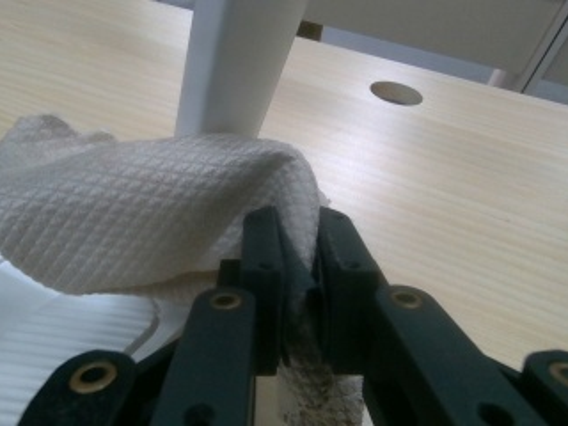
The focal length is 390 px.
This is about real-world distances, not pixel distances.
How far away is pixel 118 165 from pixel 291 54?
1.193 ft

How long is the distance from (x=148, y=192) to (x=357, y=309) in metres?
0.053

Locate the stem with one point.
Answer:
(238, 61)

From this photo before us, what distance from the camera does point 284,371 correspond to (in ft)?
0.272

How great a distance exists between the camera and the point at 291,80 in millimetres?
364

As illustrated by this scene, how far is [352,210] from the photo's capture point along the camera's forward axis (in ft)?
0.782

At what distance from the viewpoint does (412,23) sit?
4.679ft

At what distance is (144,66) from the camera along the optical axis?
34.6 centimetres

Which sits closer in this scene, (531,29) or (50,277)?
(50,277)

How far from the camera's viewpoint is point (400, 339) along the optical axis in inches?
2.39

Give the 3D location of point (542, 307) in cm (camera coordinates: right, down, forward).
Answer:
(13.1, 4.8, 20.4)

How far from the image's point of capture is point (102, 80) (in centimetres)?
31.4

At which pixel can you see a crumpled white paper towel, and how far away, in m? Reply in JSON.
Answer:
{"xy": [141, 213], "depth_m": 0.089}

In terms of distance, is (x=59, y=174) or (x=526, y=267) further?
(x=526, y=267)

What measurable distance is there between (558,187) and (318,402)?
0.289 meters

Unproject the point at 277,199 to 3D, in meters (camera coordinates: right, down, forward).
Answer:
(-0.002, -0.003, 0.100)

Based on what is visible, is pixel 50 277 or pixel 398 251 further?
pixel 398 251

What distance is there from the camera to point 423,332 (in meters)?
0.062

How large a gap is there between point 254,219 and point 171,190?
0.069ft
